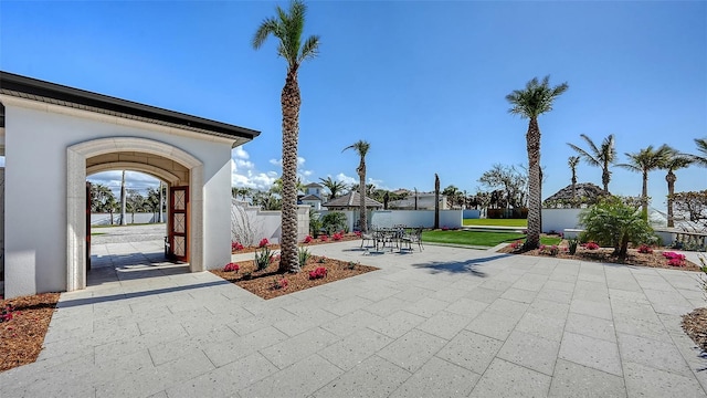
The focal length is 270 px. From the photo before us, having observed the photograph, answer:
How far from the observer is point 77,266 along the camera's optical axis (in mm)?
6156

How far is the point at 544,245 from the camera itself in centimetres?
1241

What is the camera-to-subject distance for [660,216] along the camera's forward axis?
40.4ft

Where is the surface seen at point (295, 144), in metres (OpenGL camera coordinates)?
(-1.70, 1.60, -7.85)

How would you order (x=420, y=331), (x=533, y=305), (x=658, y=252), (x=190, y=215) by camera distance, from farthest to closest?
(x=658, y=252) → (x=190, y=215) → (x=533, y=305) → (x=420, y=331)

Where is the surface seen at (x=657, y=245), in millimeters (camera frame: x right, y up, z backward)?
(14452, -2229, -12703)

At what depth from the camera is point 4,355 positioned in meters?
3.42

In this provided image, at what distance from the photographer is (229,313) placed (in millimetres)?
4898

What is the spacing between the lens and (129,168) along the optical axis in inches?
371

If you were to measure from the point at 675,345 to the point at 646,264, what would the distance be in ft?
24.3

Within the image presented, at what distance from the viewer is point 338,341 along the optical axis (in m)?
3.86

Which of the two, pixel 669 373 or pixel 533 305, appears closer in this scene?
pixel 669 373

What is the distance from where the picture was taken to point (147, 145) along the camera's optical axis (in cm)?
710

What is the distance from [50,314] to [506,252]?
45.1 feet

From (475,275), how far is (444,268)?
1.09m

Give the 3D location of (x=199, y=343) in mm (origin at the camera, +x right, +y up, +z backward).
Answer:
(-2199, -2057, -3816)

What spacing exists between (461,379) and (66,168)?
28.4ft

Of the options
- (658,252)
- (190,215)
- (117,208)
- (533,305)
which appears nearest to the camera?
(533,305)

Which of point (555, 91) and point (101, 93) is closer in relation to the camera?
point (101, 93)

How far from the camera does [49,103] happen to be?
5.75 metres

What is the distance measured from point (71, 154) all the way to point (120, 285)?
10.7 ft

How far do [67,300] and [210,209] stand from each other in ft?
11.5

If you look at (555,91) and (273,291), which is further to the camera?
(555,91)
